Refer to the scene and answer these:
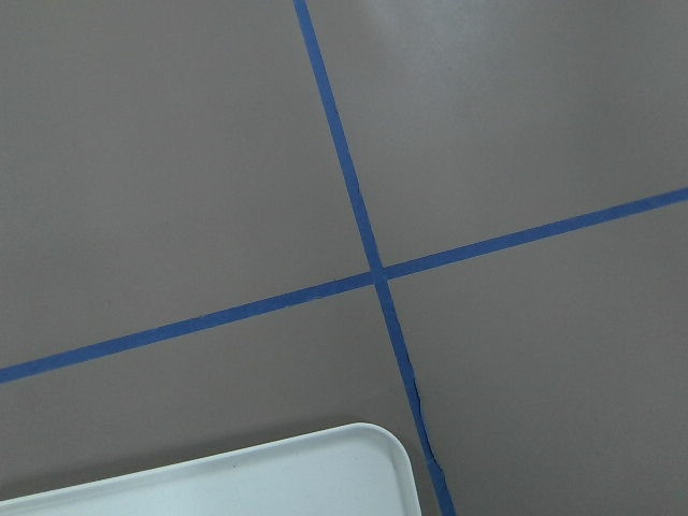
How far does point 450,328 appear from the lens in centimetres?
37.2

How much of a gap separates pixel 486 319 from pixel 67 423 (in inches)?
12.05

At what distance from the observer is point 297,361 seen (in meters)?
0.360

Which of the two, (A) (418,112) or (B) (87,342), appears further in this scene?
(A) (418,112)

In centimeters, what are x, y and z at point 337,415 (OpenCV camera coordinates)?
(-0.5, 11.0, 35.5)

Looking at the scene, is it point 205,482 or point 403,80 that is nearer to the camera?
point 205,482

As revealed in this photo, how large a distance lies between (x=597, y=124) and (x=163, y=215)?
35.4 cm

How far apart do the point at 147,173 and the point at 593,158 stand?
0.353m

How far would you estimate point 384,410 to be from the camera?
358 mm

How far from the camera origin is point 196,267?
36.8cm

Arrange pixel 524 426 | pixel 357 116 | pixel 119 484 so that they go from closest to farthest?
pixel 119 484 < pixel 524 426 < pixel 357 116

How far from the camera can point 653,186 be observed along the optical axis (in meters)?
0.404

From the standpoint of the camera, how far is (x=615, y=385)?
372 millimetres

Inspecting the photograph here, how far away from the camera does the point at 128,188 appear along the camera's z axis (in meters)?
0.376

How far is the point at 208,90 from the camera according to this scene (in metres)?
0.395

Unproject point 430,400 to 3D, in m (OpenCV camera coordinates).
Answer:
(0.062, 0.101, 0.361)

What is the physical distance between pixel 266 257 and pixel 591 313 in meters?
0.251

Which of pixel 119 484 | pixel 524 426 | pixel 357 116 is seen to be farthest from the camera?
pixel 357 116

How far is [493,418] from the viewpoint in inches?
14.23

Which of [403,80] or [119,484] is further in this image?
[403,80]

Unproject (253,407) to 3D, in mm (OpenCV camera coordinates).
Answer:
(-64, 104, 352)

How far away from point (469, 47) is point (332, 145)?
14.5 cm

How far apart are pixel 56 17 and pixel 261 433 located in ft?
1.193
